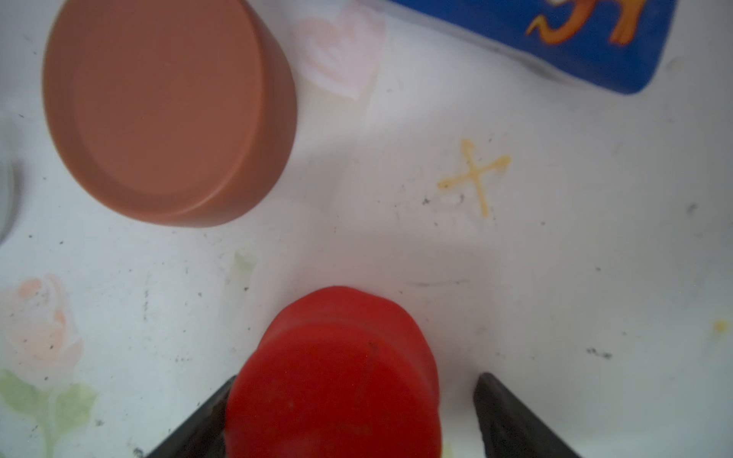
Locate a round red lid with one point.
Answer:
(340, 337)

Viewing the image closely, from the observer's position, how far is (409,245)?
0.319 ft

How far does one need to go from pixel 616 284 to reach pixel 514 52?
0.083 metres

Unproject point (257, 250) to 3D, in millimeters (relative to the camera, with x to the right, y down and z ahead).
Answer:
(-41, 4, 103)

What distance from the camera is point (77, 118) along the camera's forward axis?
8.7cm

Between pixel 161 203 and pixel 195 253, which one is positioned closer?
pixel 161 203

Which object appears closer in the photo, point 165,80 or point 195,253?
point 165,80

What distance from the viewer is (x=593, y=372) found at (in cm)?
9.2

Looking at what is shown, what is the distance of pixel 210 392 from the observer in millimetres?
109

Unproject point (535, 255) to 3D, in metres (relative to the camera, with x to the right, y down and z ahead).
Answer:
(0.063, 0.005, 0.092)

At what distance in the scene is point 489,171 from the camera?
92 mm

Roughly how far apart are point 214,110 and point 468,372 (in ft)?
0.407

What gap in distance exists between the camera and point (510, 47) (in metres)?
0.078

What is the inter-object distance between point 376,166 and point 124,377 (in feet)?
0.454

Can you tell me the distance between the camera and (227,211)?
92 mm

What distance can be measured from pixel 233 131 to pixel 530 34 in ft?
0.299

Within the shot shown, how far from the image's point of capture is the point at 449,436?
0.326 ft
